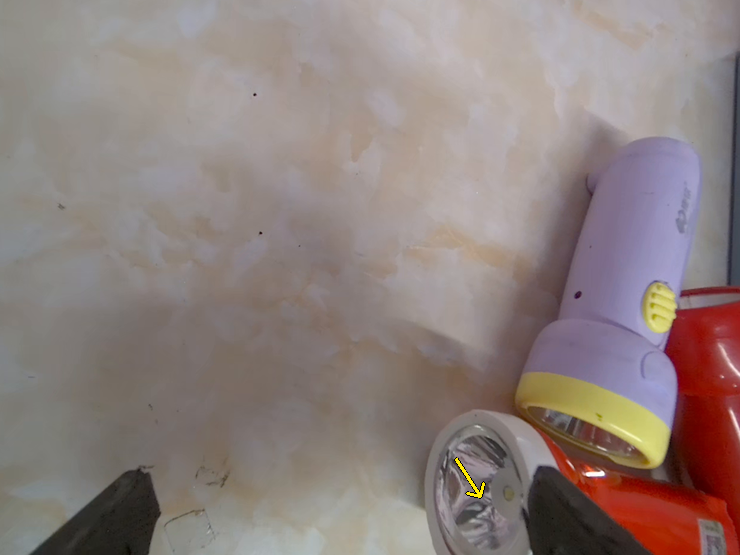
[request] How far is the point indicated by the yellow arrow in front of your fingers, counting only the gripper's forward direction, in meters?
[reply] 0.016 m
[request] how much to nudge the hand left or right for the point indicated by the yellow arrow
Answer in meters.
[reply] Right: 0.044 m
